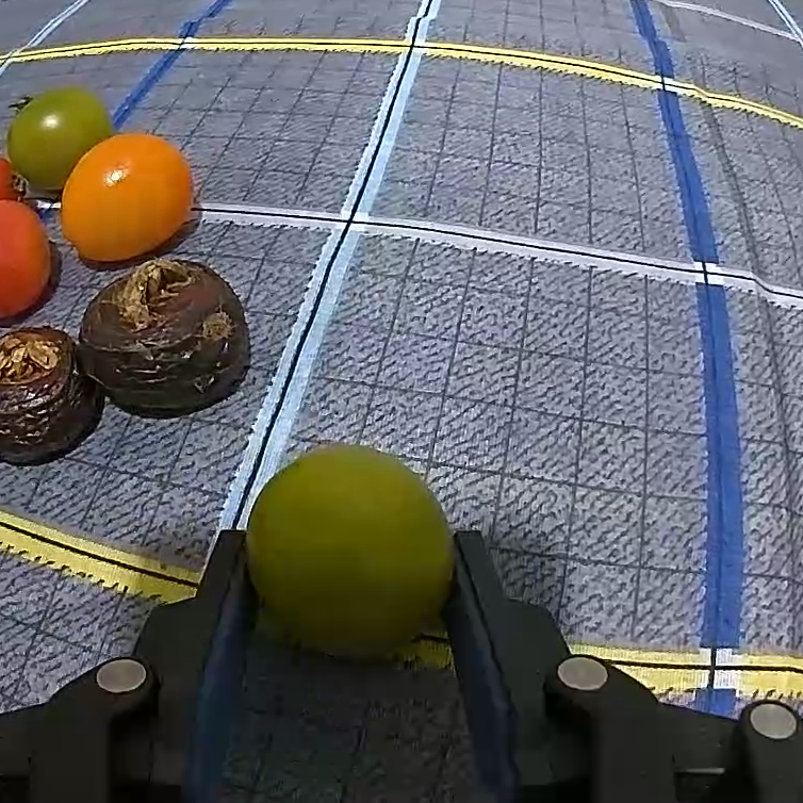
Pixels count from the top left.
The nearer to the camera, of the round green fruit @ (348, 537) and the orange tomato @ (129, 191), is the round green fruit.
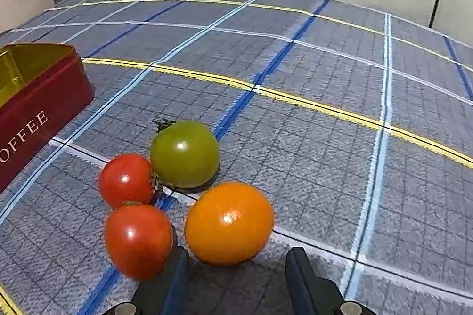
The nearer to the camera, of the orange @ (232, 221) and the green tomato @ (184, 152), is the orange.
